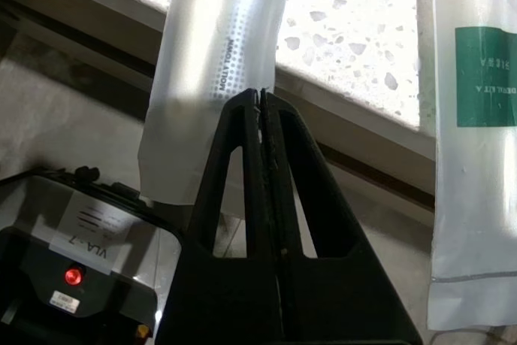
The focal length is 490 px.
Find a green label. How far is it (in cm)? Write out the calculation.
Position in the image: (489, 58)
Edges: (491, 27), (493, 126)
Span in the image = √((493 - 491)² + (126 - 27)²) = 99 px
Actual span ≈ 2.9 cm
Distance = focal length · actual span / span in the image = 490 · 2.9 / 99 = 14.4 cm
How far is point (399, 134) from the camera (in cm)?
15.5
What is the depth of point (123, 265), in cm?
74.7
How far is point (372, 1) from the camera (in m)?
0.153
